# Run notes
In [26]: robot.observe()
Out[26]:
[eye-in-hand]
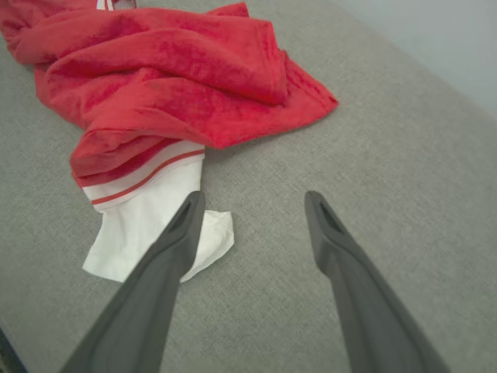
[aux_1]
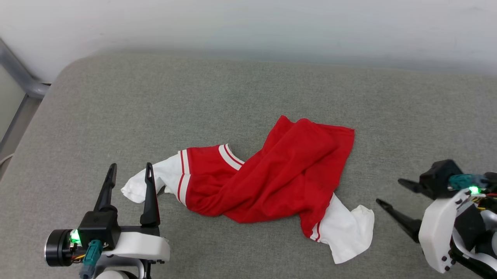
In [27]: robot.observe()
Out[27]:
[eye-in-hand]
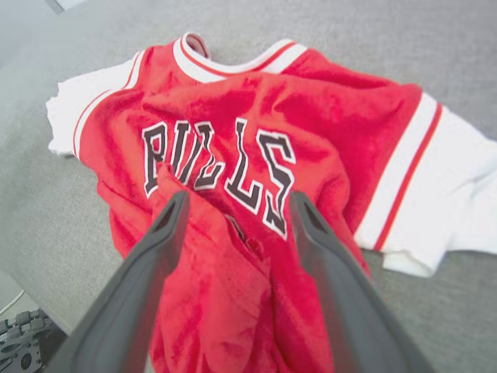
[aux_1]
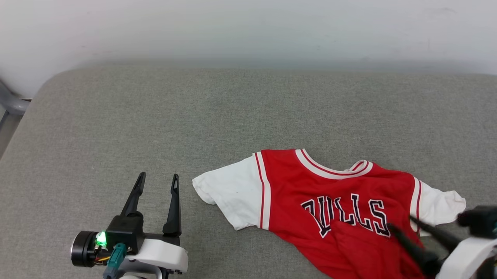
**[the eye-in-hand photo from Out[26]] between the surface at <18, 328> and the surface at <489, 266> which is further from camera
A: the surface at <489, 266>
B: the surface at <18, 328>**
A

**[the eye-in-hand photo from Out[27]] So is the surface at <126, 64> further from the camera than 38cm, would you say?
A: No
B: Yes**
A

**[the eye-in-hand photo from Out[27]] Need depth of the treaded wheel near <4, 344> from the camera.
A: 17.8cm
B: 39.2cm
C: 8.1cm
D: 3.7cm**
B

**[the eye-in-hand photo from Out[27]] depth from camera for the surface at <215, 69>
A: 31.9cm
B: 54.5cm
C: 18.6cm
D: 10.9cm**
C

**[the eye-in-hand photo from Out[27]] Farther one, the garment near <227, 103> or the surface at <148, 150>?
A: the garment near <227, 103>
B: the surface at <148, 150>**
B

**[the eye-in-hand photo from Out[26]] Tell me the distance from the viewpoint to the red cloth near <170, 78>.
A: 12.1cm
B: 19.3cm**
B

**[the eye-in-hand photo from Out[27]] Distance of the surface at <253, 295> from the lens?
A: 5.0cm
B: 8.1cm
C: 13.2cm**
C

